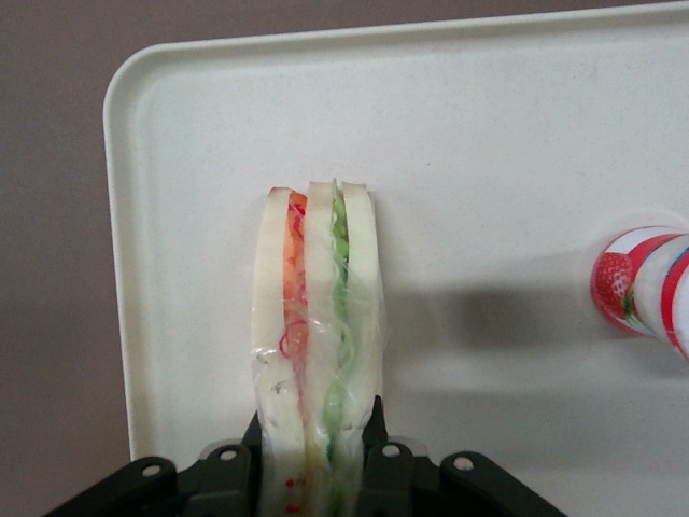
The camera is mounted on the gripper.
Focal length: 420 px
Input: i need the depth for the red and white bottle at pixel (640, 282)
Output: 16.1 cm
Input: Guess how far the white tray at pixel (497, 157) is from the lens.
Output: 19.4 cm
